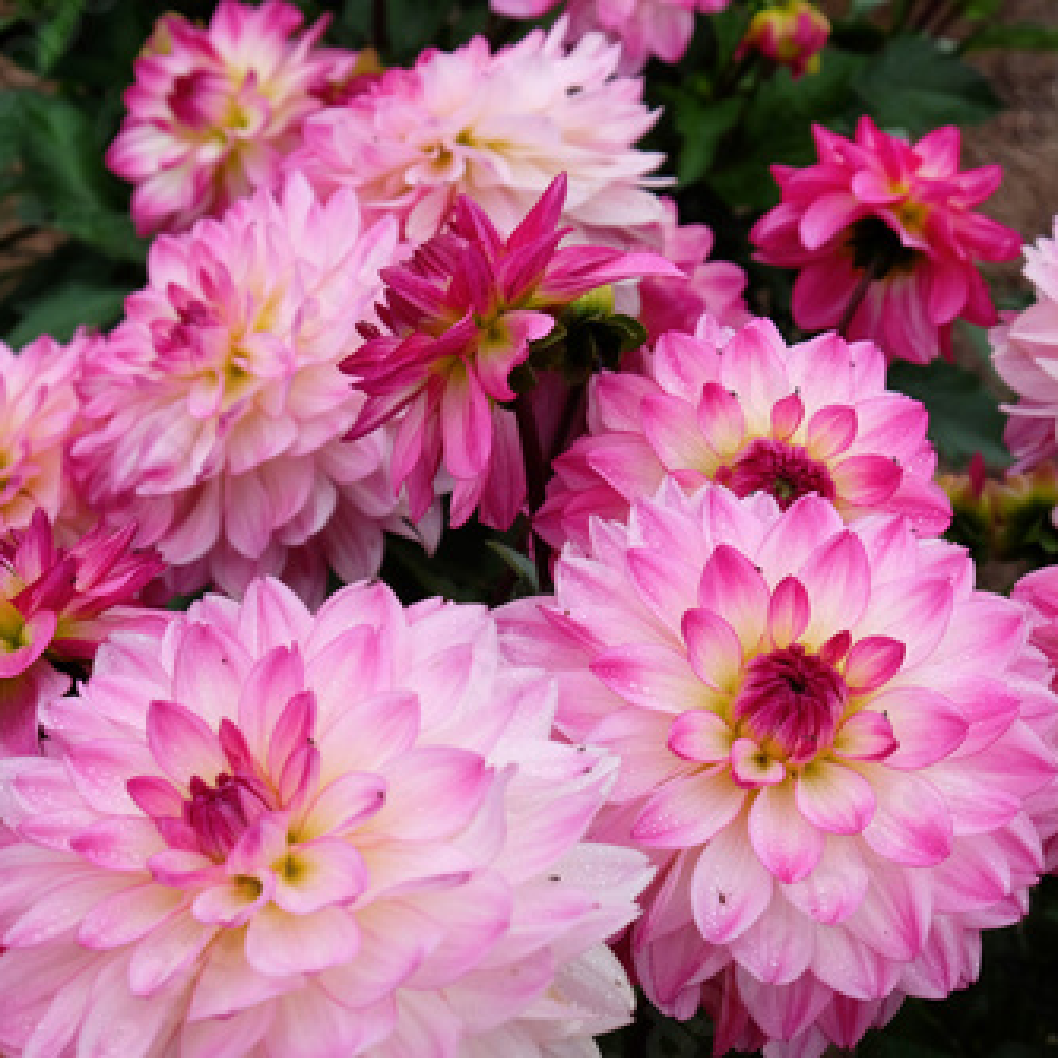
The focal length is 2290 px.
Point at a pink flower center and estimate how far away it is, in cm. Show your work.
Pixel: (790, 701)
Edges: (768, 654), (812, 758)
Size in pixels = sqrt((812 - 768)**2 + (758 - 654)**2) = 113 px
Physical size ~ 2.5 cm
Depth = focal length * physical size / size in pixels = 2290 * 2.5 / 113 = 50.7 cm
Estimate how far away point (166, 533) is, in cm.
62.8
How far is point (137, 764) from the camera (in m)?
0.484
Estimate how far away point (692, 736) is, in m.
0.497
